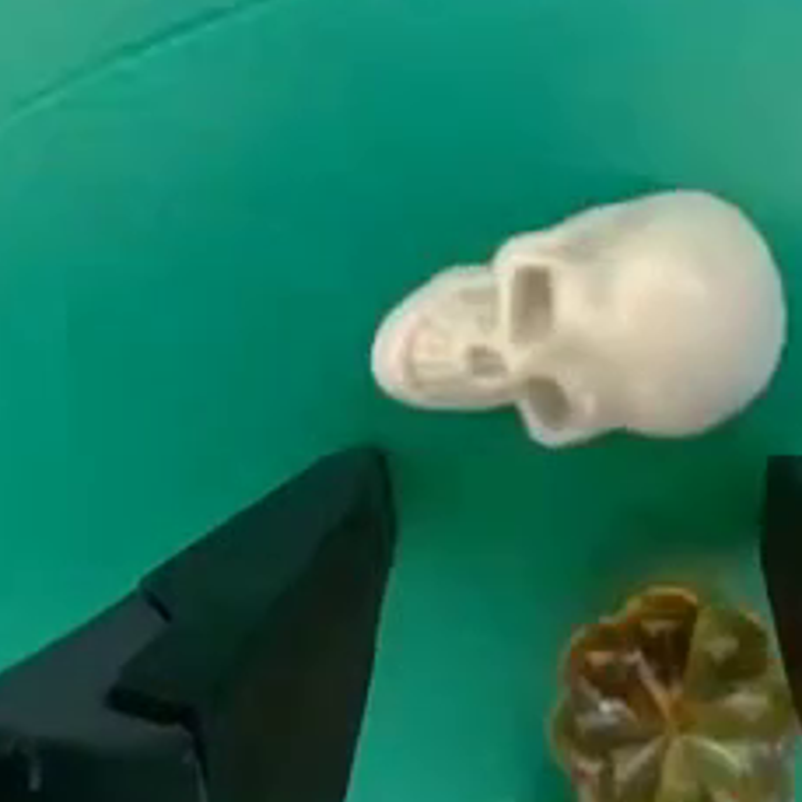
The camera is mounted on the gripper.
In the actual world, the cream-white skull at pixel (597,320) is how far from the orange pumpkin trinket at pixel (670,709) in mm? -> approx. 37 millimetres
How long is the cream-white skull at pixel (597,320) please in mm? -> approx. 35 millimetres
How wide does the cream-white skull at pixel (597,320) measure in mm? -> approx. 19 millimetres
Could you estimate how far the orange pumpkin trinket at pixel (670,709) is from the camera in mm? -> approx. 102 millimetres
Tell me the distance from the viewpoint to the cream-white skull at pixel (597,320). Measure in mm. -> approx. 95 millimetres
